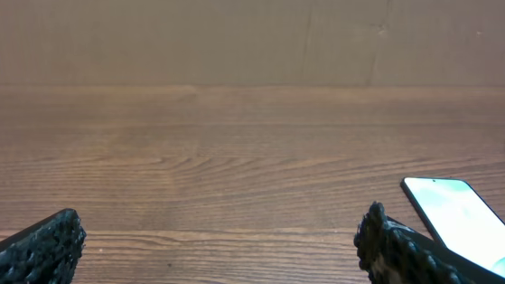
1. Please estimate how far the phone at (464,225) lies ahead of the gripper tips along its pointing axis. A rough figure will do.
About 6 in.
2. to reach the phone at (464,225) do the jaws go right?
Yes.
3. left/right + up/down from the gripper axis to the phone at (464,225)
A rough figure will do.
Right 10 in / down 6 in.
